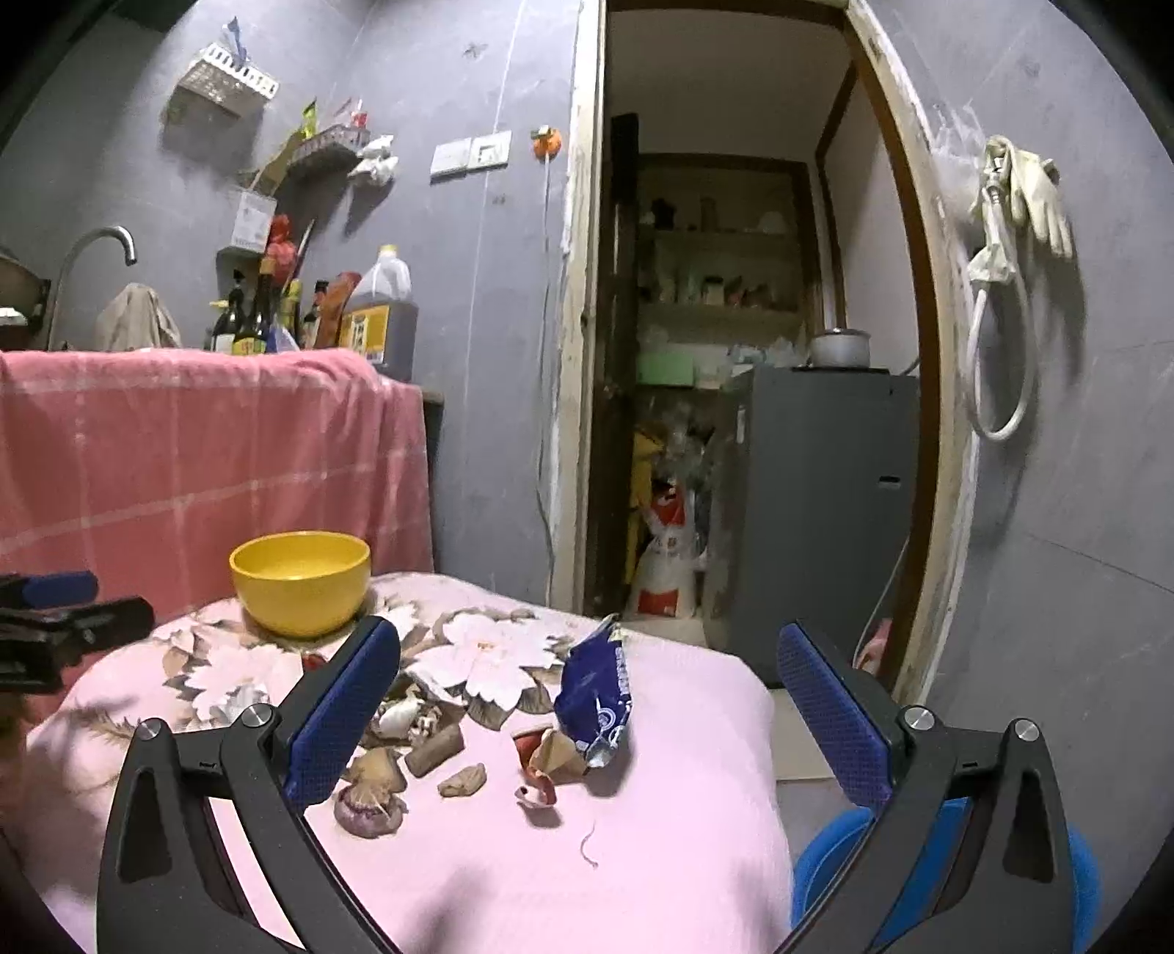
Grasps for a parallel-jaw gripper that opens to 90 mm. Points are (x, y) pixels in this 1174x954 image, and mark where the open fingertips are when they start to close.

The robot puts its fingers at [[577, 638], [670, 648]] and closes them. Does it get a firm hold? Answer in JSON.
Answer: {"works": false, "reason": "off_balance"}

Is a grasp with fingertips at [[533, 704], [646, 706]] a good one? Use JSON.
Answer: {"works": true}

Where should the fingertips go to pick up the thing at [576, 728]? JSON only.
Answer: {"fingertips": [[541, 697], [646, 713]]}

